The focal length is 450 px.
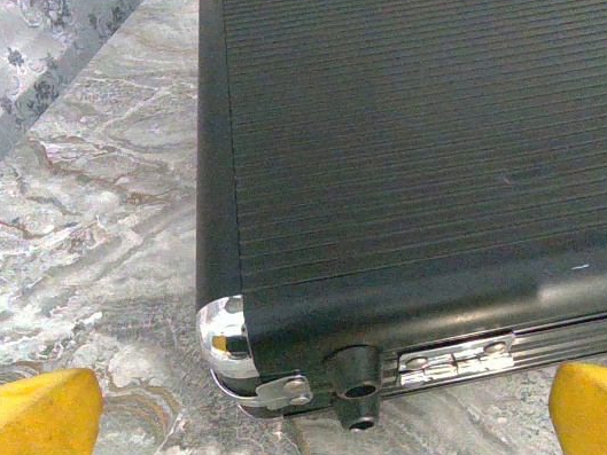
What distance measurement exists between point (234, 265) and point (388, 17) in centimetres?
12.9

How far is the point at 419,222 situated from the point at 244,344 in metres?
0.053

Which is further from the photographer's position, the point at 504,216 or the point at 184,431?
the point at 184,431

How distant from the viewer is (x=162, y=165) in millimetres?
242

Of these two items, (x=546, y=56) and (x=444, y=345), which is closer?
(x=444, y=345)

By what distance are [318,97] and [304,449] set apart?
0.118 meters

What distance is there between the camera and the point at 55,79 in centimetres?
35.1

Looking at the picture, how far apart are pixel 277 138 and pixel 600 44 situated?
0.121 m

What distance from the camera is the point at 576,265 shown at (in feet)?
0.342

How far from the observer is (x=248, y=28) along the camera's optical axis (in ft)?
0.629

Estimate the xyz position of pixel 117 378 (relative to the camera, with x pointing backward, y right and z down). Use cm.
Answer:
(-17.1, -7.0, 5.7)

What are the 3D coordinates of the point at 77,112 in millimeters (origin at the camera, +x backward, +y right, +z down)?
(-283, -142, -72)

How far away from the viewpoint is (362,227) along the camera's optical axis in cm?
11.8

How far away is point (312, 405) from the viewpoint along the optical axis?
134 millimetres

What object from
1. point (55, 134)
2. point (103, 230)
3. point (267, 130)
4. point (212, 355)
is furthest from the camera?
point (55, 134)

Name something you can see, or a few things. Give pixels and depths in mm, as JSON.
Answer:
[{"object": "black case", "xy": [435, 119], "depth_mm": 140}]

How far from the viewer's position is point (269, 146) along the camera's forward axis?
0.470 ft

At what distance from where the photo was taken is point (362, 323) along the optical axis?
0.105 m
